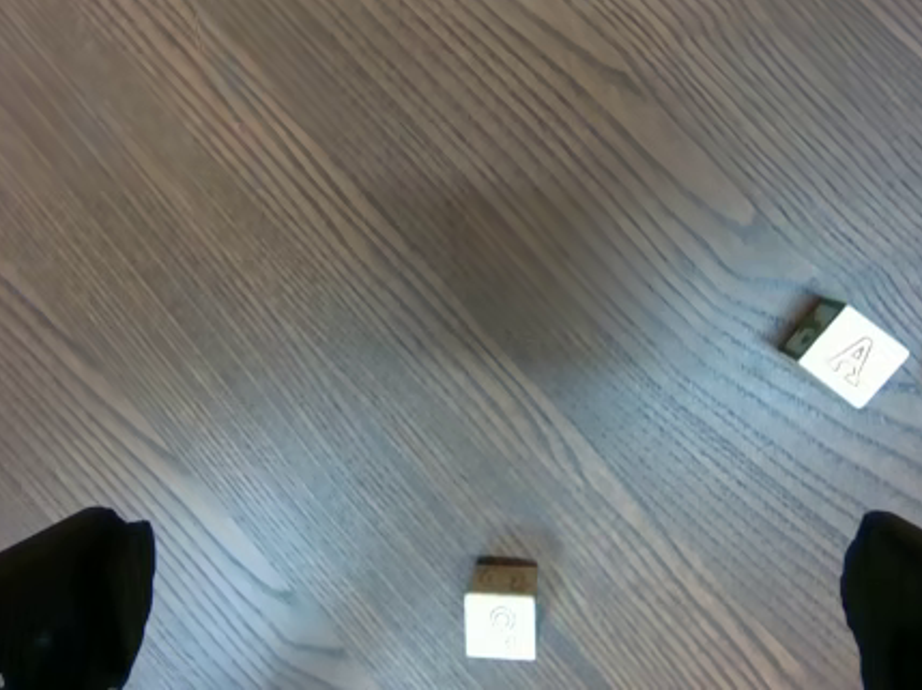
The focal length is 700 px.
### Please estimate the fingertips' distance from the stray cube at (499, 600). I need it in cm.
22.7

